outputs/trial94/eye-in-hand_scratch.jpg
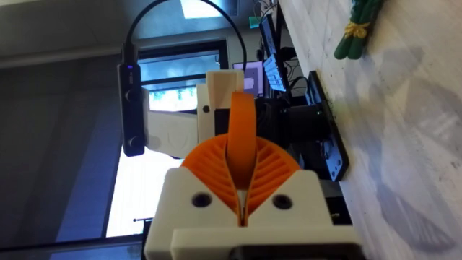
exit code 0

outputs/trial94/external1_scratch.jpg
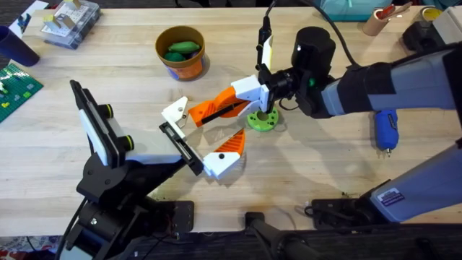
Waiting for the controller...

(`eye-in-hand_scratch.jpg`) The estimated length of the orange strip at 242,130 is 6.0 centimetres.
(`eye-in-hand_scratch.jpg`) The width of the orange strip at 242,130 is 1.6 centimetres.
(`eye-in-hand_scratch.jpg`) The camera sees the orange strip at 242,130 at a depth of 14.9 centimetres.
